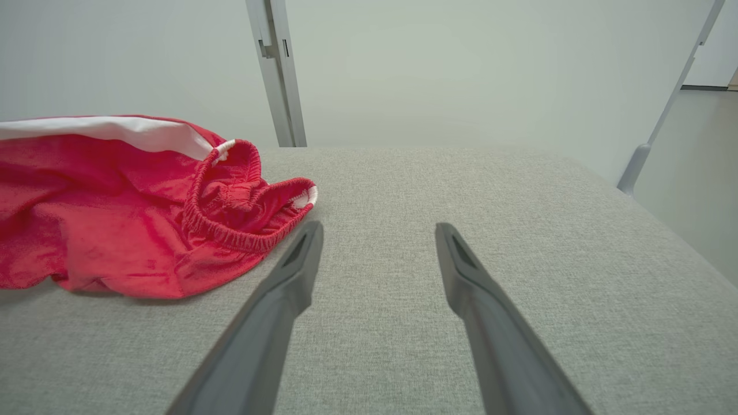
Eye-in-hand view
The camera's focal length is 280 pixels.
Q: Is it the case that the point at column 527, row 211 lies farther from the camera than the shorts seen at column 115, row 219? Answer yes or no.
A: Yes
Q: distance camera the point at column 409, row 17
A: Estimated at 61.0 centimeters.
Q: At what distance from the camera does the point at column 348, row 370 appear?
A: The point at column 348, row 370 sits about 17.4 centimeters away.
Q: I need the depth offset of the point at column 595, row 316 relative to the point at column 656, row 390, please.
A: My estimate is 4.0 centimeters.
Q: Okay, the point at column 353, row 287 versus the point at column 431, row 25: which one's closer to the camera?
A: Going with the point at column 353, row 287.
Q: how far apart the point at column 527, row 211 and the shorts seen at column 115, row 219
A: About 38.8 centimeters apart.
